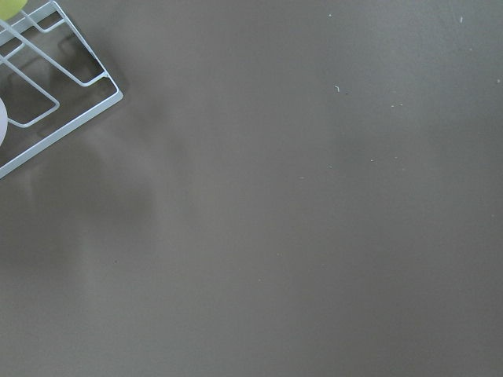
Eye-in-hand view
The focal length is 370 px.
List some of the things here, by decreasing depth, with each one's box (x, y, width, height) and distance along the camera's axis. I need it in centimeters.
1. white wire dish rack: [0, 1, 123, 177]; 38.8 cm
2. white plate: [0, 99, 8, 46]; 32.2 cm

